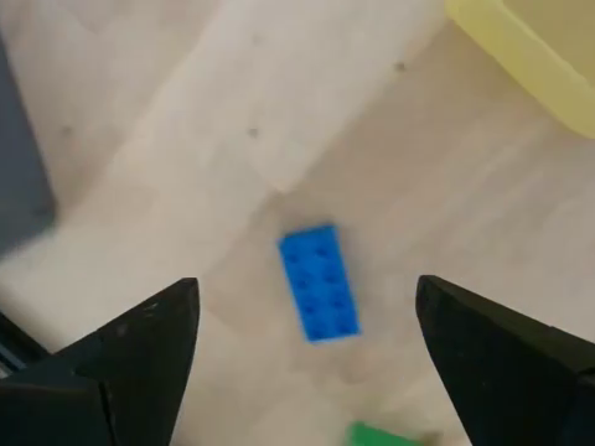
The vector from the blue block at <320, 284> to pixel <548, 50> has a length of 14 cm.
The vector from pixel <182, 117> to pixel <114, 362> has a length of 19 cm.
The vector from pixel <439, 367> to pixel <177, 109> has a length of 19 cm.
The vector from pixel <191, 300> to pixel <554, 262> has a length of 22 cm.
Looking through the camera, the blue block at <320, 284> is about 23 cm away.
